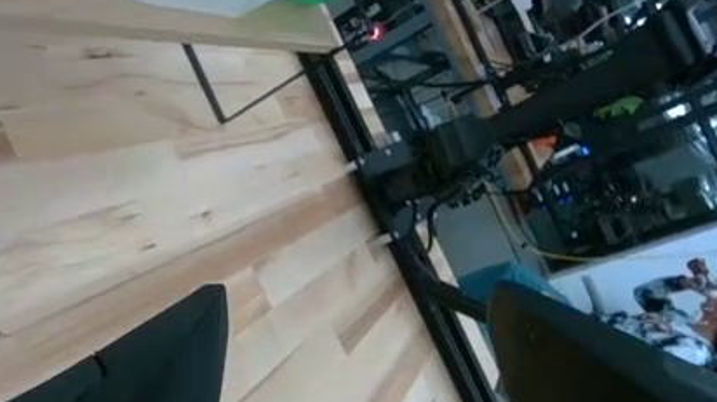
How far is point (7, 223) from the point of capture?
1.060ft

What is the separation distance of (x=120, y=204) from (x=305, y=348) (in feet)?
0.747

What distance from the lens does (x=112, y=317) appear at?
36.2 centimetres

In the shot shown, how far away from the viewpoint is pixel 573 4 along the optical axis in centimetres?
39.9

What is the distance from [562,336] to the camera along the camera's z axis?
83 mm

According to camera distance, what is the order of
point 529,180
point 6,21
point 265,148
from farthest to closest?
point 529,180
point 265,148
point 6,21

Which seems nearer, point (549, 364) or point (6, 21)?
point (549, 364)

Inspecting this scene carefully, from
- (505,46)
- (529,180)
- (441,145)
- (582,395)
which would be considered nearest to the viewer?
(582,395)

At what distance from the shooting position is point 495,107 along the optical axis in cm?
201.2

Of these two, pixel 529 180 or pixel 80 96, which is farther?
pixel 529 180

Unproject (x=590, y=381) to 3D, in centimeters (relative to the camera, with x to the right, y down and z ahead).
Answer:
(3.0, 2.4, 7.6)

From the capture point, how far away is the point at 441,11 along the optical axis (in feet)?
6.626

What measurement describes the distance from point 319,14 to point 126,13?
245 millimetres

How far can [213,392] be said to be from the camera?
0.298 feet

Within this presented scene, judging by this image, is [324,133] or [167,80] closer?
[167,80]

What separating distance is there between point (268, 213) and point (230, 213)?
0.199 ft

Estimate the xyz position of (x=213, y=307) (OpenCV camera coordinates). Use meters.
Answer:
(-0.024, 0.018, 0.091)

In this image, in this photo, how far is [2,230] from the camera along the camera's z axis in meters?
0.318

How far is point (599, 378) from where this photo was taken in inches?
2.93

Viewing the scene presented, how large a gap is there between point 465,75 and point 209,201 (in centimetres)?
164.4

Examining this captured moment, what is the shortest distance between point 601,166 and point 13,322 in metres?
2.577

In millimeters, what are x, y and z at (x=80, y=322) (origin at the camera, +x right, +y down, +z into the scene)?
(-176, 77, 340)

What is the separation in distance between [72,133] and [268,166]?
242 millimetres
